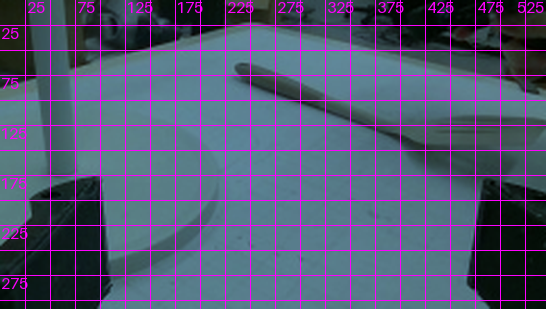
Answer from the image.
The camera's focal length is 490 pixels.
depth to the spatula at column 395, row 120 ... 48.7 centimetres
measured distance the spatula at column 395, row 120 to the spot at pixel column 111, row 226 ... 31.3 centimetres
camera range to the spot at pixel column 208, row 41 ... 69.4 centimetres
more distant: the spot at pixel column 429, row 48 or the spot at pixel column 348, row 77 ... the spot at pixel column 429, row 48
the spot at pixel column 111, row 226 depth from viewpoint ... 26.5 centimetres
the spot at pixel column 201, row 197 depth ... 30.4 centimetres
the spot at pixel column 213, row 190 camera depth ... 31.3 centimetres
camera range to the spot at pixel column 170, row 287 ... 24.3 centimetres
